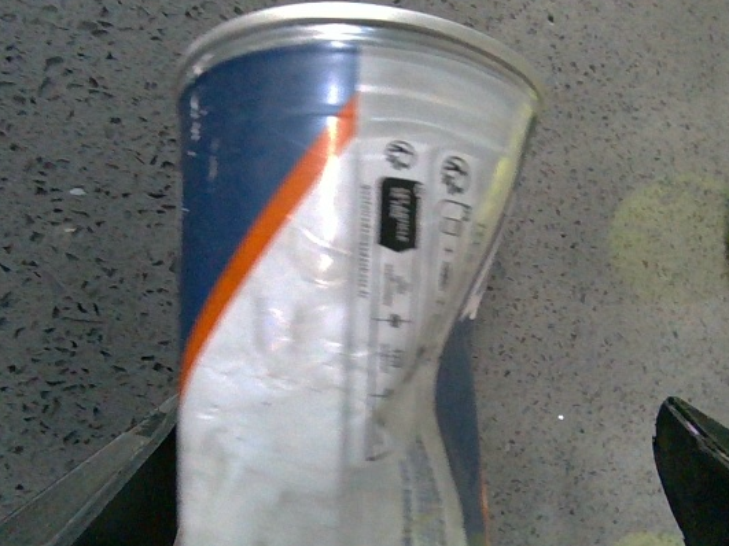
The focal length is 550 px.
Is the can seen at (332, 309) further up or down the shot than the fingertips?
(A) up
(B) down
(A)
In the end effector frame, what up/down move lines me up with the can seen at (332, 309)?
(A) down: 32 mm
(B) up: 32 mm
(B)
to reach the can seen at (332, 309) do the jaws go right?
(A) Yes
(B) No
(B)
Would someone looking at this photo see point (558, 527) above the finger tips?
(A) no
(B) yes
(A)
